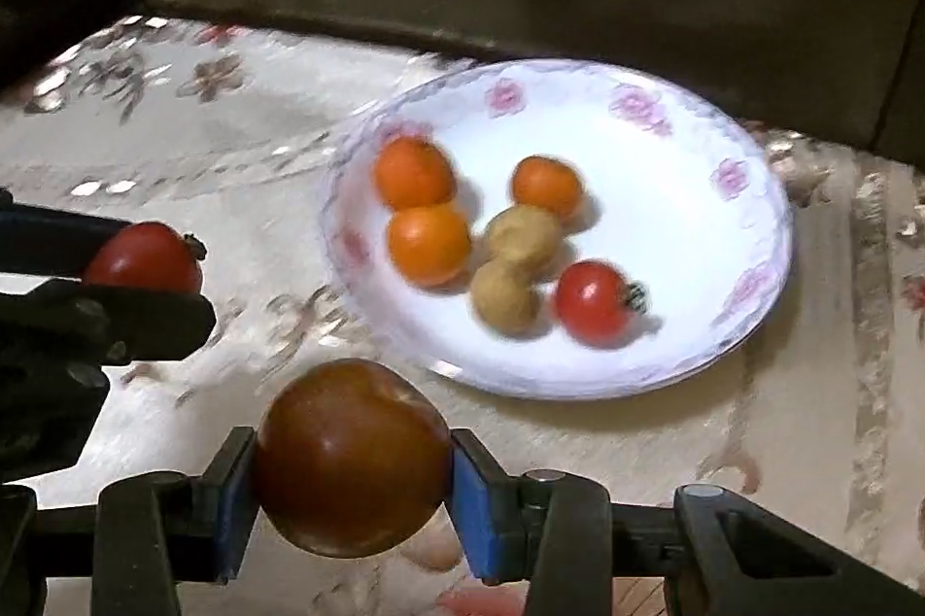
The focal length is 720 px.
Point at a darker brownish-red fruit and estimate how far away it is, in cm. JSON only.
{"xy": [350, 459], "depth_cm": 11.7}
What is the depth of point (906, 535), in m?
0.176
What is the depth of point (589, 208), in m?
0.289
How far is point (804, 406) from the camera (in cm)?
21.8
